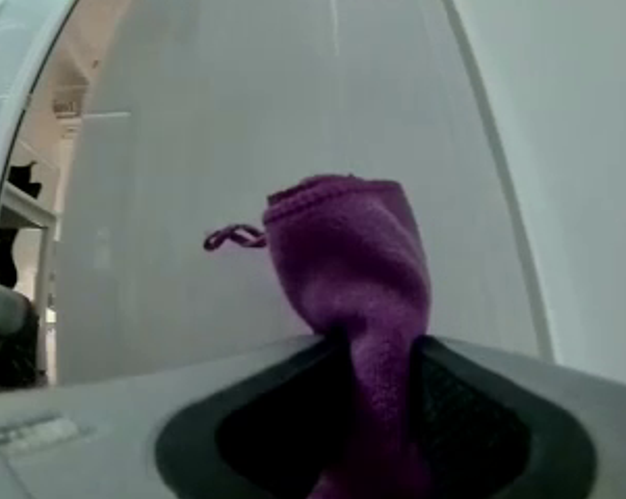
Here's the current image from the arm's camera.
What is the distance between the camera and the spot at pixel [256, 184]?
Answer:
Looks like 0.173 m.
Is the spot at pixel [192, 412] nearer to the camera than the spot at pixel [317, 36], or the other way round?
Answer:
the spot at pixel [192, 412]
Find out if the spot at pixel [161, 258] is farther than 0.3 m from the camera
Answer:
nope
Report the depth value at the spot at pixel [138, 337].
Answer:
Maybe 0.156 m.
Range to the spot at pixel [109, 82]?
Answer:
Around 0.176 m.
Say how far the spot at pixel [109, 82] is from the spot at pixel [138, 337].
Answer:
About 0.156 m.
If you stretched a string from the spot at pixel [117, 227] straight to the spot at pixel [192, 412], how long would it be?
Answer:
They're about 0.136 m apart.
